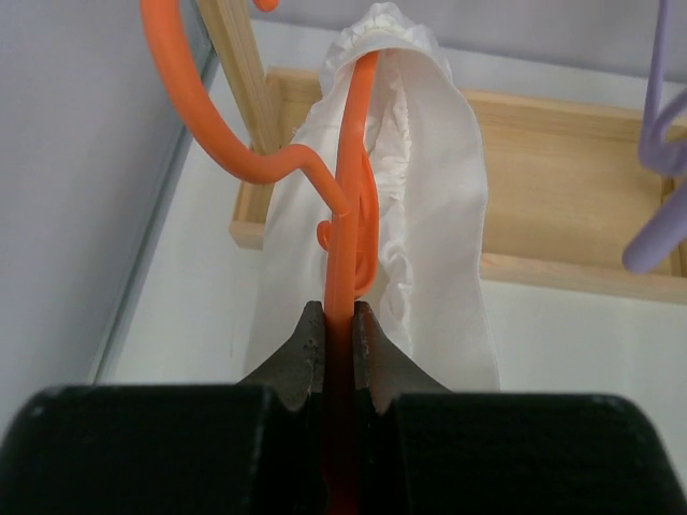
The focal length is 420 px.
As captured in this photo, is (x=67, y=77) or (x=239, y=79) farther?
(x=67, y=77)

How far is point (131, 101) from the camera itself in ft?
1.693

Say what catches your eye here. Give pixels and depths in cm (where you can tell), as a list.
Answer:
- skirt [429, 216]: 19.7 cm
- orange hanger [346, 268]

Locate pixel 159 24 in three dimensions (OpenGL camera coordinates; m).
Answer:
(-0.033, 0.041, -0.073)

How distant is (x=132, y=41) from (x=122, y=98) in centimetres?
6.9

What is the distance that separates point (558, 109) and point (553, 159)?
6.2 centimetres

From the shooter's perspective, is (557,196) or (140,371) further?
(557,196)

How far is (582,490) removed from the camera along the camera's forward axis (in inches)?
1.13

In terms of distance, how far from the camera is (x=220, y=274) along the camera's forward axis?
51.5cm

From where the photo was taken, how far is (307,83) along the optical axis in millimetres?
560

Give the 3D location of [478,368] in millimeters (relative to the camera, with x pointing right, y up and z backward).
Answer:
(58, -49, -180)

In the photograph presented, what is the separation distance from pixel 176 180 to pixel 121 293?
0.167 m

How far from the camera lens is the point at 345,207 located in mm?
138

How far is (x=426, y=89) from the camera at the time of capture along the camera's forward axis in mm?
185

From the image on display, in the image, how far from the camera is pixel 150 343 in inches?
19.31

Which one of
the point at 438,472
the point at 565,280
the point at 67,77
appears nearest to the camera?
the point at 438,472

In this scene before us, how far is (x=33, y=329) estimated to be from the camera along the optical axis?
1.399 feet

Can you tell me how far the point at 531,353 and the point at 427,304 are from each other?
1.173 feet
